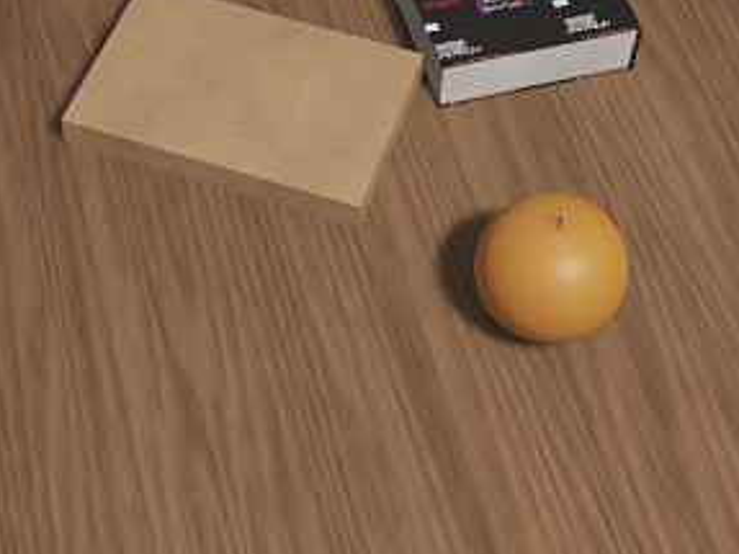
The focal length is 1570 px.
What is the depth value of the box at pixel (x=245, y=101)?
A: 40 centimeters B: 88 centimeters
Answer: B: 88 centimeters
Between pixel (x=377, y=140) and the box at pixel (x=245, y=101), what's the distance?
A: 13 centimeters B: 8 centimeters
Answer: B: 8 centimeters
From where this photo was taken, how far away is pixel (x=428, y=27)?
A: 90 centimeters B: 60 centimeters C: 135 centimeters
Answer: A: 90 centimeters
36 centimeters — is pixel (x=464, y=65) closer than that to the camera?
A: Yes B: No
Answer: B: No
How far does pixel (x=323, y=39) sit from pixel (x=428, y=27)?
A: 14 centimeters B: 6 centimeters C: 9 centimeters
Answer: B: 6 centimeters
